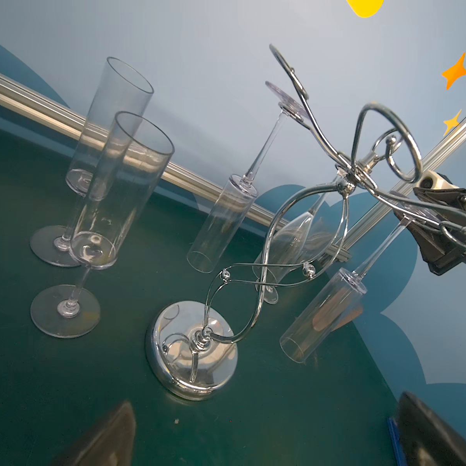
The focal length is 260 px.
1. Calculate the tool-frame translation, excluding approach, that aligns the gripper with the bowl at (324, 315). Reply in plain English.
Aligning the claw with the bowl at (324, 315) in the end effector's frame takes 83 mm right and 126 mm down.
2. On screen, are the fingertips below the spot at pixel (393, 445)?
No.
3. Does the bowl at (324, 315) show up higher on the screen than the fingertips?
Yes.
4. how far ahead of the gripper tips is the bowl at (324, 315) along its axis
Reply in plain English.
The fingertips would come level with the bowl at (324, 315) after a forward move of 213 mm.
